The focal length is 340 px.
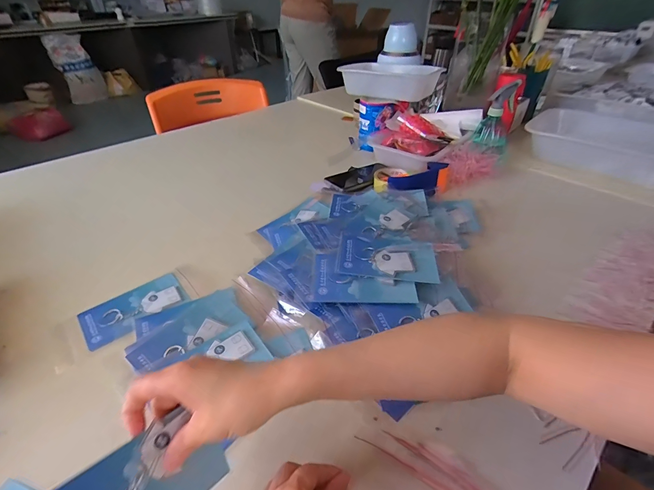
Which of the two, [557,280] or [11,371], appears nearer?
[11,371]

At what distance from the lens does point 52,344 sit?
44.2 centimetres

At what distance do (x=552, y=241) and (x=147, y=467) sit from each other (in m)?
0.667

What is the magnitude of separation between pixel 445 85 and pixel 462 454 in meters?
0.905

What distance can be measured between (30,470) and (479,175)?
860mm

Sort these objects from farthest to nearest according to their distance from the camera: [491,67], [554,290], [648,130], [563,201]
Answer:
[491,67] > [648,130] > [563,201] > [554,290]

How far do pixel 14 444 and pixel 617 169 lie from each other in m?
1.116

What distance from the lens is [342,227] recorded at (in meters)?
0.547

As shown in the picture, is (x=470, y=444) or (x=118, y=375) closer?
(x=470, y=444)

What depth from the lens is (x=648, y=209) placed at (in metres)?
0.685

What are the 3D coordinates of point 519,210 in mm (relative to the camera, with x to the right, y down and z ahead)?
(379, -67, 664)

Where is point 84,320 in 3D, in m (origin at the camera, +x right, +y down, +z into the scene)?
(-0.339, 0.106, 0.470)

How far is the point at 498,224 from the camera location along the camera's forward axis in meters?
0.636

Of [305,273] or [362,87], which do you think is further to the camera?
[362,87]

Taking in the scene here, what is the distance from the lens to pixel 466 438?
34.4 centimetres

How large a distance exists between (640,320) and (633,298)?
0.145 feet

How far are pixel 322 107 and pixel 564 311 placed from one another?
1.005 m

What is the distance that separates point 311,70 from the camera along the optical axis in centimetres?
221.0

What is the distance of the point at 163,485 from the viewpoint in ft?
0.874

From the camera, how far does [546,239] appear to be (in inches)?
24.01

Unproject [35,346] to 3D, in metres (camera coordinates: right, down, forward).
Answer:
(-0.381, 0.133, 0.440)

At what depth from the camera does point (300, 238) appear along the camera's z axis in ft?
1.838

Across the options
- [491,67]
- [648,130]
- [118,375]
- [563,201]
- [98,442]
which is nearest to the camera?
[98,442]
